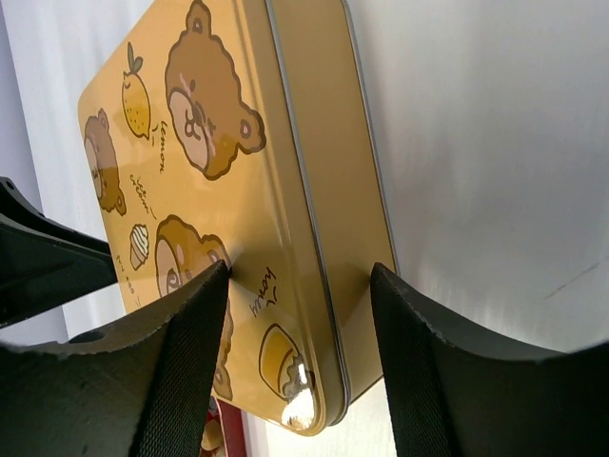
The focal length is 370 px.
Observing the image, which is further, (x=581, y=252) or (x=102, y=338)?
(x=581, y=252)

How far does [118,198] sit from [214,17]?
13.3 cm

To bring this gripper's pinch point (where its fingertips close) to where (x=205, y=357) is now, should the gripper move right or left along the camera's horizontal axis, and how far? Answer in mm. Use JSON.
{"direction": "left", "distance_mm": 29}

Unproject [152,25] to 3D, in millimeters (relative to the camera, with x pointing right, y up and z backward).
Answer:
(-62, 82, -150)

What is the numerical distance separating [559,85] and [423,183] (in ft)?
0.180

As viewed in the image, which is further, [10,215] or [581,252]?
[10,215]

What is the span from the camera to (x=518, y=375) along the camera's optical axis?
0.159 ft

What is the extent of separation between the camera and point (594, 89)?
0.357 feet

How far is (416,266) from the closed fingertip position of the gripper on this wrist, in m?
0.052

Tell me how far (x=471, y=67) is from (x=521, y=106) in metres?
0.023

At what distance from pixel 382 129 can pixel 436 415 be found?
0.382 ft

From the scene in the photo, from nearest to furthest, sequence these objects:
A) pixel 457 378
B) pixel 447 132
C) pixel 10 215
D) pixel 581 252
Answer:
pixel 457 378, pixel 581 252, pixel 447 132, pixel 10 215

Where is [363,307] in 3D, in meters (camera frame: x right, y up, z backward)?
(0.023, -0.031, -0.147)

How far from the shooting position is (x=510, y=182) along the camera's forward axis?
0.130 meters

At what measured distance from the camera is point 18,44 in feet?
1.827

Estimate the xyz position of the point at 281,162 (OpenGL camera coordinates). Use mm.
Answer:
(-8, 22, -122)

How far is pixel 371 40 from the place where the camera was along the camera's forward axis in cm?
15.5

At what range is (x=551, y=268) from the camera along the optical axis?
0.413 ft

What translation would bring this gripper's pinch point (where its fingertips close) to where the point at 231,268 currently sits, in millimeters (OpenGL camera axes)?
(-27, 2, -1)

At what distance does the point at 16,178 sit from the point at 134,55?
2.049 ft

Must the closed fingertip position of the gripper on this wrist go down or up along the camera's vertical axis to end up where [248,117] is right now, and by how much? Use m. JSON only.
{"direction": "up", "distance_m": 0.054}

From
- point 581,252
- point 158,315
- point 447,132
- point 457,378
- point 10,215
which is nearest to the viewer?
point 457,378

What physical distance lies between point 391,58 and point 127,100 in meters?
0.125

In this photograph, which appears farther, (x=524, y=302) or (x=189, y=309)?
(x=524, y=302)

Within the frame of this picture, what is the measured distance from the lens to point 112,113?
19.6cm

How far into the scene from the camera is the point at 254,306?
145 millimetres

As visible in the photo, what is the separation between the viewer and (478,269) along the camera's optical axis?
14.3 cm
